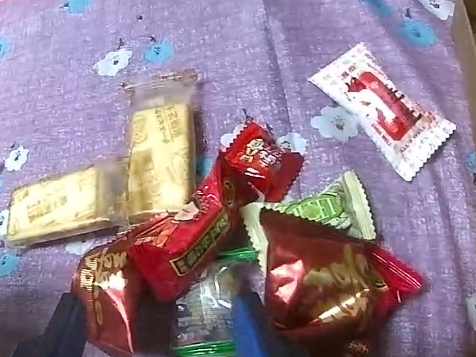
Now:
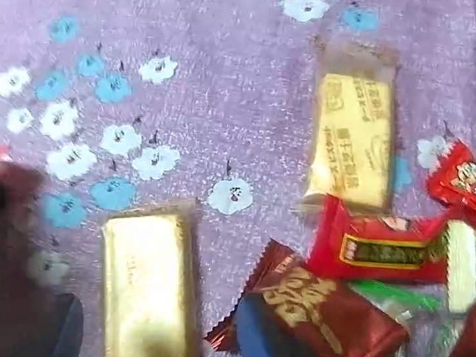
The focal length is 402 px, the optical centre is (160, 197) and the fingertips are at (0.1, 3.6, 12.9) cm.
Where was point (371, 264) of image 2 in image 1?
[181, 259]
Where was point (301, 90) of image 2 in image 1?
[117, 136]
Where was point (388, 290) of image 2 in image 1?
[210, 276]
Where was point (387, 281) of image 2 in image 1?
[205, 268]
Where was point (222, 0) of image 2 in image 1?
[52, 83]
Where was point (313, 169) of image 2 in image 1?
[128, 197]
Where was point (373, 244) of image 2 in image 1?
[179, 245]
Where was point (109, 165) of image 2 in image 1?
[0, 245]
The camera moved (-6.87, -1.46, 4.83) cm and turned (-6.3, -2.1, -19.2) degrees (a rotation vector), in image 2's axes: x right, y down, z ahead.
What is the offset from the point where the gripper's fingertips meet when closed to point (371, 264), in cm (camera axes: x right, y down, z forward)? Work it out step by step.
Match in image 1: (181, 259)
Lens distortion: too large to triangulate
Depth ≈ 13.3 cm
Right of the camera ≈ 7.8 cm
Down from the camera ≈ 2.5 cm
From the fingertips = (right, down, depth) − fingertips = (7.8, 2.5, 13.3) − (0.1, 3.6, 12.9) = (7.7, -1.1, 0.4) cm
Between the fingers? no
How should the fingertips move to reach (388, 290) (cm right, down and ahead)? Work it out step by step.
Match in image 1: (210, 276)
Lens distortion: too large to triangulate
Depth ≈ 13.3 cm
Right of the camera ≈ 8.7 cm
Down from the camera ≈ 3.6 cm
From the fingertips = (right, down, depth) − fingertips = (8.7, 3.6, 13.3) − (0.1, 3.6, 12.9) = (8.6, 0.0, 0.4) cm
Between the fingers? no
